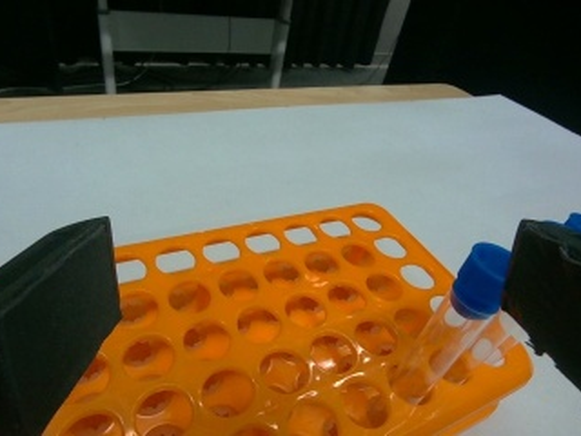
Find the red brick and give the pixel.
There isn't a red brick in this view.

